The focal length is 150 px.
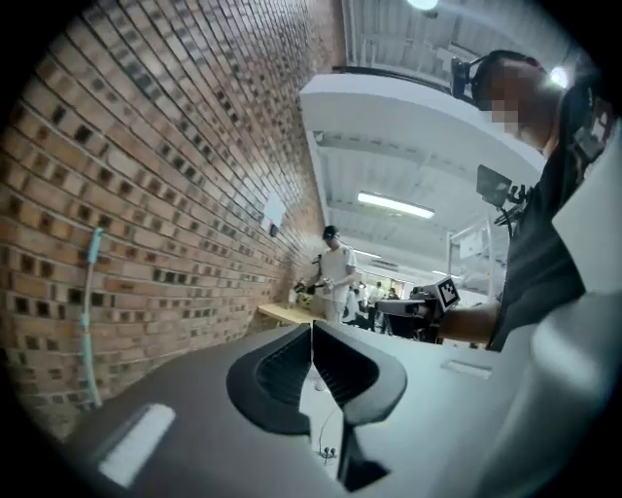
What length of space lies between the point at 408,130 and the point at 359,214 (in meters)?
2.183

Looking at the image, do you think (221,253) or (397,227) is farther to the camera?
(397,227)

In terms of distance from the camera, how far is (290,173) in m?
1.229

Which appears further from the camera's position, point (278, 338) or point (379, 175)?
point (379, 175)

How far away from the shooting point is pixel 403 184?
201.5cm

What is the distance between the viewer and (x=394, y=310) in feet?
0.877

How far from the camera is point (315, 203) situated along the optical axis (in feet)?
7.264

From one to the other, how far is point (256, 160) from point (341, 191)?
7.565 ft

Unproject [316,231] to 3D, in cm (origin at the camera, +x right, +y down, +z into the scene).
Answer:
(11.9, -33.8, 271.0)

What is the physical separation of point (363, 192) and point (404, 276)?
3224 millimetres

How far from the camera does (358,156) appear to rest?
1836mm

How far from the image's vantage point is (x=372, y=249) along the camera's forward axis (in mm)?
4354

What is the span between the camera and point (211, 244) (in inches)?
25.82

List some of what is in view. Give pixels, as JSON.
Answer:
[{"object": "handle", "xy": [87, 352]}]

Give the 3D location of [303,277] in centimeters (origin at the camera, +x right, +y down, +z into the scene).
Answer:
(-11.2, 51.5, 259.9)

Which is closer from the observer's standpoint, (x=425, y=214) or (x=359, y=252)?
(x=425, y=214)

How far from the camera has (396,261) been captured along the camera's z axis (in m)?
4.036

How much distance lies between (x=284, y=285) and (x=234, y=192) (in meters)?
1.295
